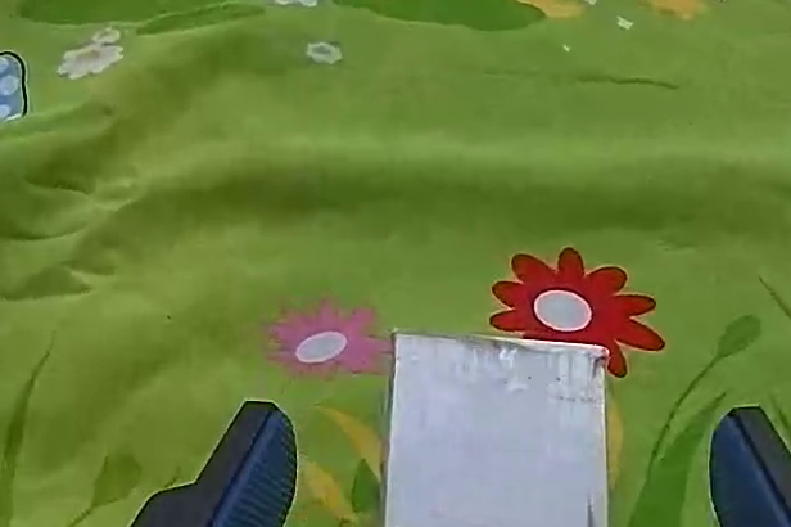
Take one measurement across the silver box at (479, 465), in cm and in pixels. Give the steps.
Actual size ≈ 4.0 cm
Edges: (382, 462), (609, 469)
Size in the image = √((609 - 382)² + (469 - 462)²) = 227 px
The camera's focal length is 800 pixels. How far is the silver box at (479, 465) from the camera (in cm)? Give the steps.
Depth = focal length × actual size / size in the image = 800 × 4.0 / 227 = 14.1 cm
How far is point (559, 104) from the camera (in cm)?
22.0
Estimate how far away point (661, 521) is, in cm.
16.4
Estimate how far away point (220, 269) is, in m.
0.177
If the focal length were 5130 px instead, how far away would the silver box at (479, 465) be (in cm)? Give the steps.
Depth = focal length × actual size / size in the image = 5130 × 4.0 / 227 = 90.4 cm
